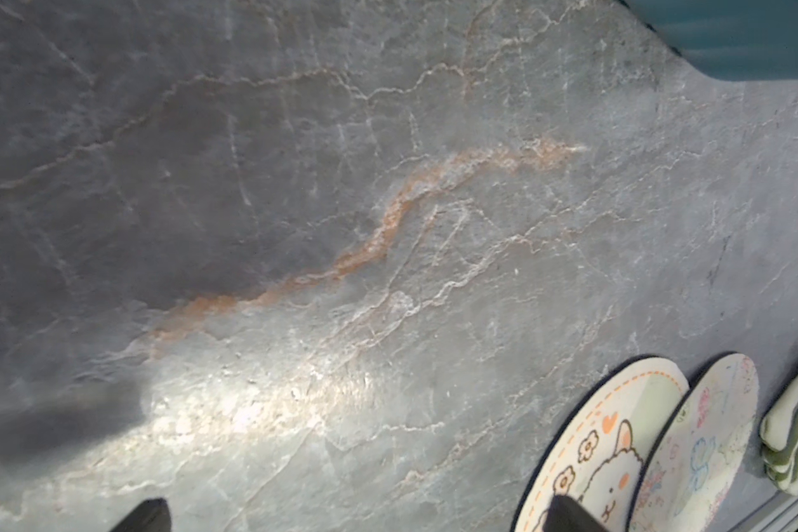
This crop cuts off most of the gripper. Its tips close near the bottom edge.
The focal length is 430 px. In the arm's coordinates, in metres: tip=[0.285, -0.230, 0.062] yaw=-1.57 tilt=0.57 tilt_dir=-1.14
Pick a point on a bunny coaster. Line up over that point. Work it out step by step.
Bunny coaster: at (593, 459)
Spot straight below the gripper: (269, 422)
Offset right in the picture: about 0.182 m
Offset up in the picture: about -0.075 m
Picture right, in the arm's axes = (cos(yaw), sin(yaw)) = (cos(-1.57), sin(-1.57)) = (0.001, -1.000)
Picture up, in the arm's axes = (-sin(yaw), cos(yaw)) = (1.000, 0.001)
Move = offset right * picture right + offset up * picture up = 0.182 * (0.001, -1.000) + (-0.075) * (1.000, 0.001) = (-0.075, -0.182) m
Goal = tip + move = (0.285, -0.230) + (-0.075, -0.182) = (0.210, -0.412) m
Length of the move = sqrt((-0.075)^2 + (-0.182)^2) = 0.197 m
Lined up to begin with (within 0.02 m)? 0.197 >= 0.02, so no
